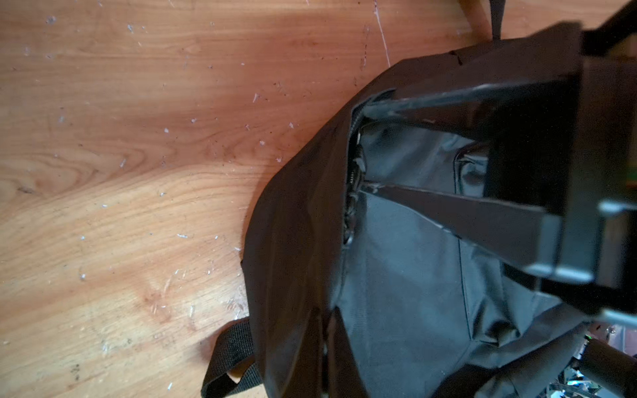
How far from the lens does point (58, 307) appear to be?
5.69 inches

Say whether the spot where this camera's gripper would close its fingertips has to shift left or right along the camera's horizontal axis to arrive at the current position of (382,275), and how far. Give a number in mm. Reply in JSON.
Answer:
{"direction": "right", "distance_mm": 59}

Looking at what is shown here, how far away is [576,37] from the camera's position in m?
0.07

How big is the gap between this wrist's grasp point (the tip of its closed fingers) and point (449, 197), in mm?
74

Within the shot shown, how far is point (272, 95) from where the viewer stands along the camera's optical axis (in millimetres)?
176

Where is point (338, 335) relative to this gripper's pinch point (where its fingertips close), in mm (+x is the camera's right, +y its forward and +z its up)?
(6, -18, 5)

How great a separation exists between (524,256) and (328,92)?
165mm

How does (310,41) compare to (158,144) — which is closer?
(158,144)

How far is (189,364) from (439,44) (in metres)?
0.35

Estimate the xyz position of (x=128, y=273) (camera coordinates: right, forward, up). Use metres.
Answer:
(-0.135, 0.156, -0.053)

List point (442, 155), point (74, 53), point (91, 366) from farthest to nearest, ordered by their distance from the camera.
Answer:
point (442, 155) > point (91, 366) > point (74, 53)

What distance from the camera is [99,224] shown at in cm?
14.7

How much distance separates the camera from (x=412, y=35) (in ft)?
0.70

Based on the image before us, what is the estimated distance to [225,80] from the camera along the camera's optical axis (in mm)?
163

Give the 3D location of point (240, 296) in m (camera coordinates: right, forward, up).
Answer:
(-0.068, 0.184, -0.080)

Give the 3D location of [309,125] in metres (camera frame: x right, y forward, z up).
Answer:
(-0.010, 0.189, 0.053)

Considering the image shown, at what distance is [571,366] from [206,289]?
0.56 m

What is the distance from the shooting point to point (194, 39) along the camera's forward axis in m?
0.15

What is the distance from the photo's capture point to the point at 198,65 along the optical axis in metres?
0.16

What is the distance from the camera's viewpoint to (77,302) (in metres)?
0.15

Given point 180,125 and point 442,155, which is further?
point 442,155

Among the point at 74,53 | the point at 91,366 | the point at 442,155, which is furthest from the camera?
the point at 442,155

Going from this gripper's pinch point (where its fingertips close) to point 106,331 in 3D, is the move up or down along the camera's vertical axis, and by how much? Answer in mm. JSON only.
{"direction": "down", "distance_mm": 40}

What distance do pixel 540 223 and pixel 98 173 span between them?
23.0 centimetres

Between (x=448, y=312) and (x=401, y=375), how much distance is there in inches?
3.22

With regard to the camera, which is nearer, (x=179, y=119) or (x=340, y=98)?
(x=179, y=119)

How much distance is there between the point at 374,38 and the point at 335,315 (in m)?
0.21
